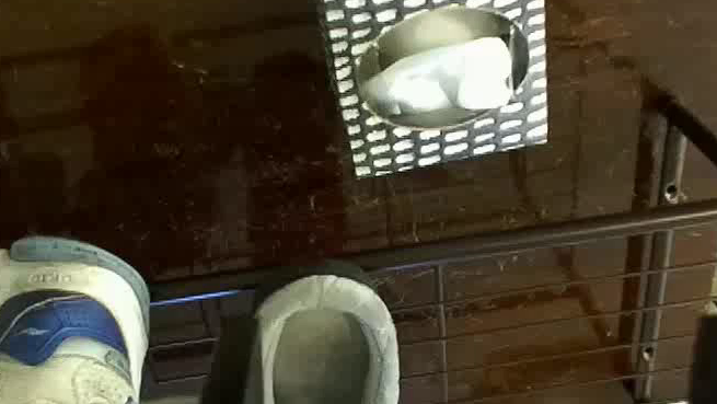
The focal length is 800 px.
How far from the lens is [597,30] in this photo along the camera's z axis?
1.896 feet

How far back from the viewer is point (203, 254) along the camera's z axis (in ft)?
2.131

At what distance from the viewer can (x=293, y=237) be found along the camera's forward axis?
0.649 m

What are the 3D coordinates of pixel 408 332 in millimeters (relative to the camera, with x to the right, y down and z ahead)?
(45, 119, 730)

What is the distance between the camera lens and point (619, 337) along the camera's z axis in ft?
2.483

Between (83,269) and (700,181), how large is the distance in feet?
1.490

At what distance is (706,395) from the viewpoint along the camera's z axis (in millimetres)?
154

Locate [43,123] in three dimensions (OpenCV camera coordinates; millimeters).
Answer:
(-224, -56, 565)

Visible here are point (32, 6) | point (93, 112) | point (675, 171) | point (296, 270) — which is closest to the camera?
point (296, 270)

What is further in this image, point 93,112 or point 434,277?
point 434,277

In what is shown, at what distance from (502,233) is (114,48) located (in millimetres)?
287

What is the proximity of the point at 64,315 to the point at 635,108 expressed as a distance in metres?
0.437

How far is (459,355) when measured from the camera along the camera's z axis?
75.1 cm

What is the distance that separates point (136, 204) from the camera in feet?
2.010

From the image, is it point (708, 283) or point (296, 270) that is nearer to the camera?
point (296, 270)

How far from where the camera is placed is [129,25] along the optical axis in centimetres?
53.5

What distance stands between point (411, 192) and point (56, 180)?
0.270 m

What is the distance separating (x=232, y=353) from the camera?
0.137 m

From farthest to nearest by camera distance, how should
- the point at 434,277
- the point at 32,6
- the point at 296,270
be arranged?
the point at 434,277 → the point at 32,6 → the point at 296,270

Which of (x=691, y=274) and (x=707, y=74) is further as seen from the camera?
(x=691, y=274)

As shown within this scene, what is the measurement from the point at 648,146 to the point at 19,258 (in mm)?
466

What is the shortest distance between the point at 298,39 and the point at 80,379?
0.281 meters

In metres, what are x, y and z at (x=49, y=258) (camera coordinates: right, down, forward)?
(-0.161, 0.030, 0.411)
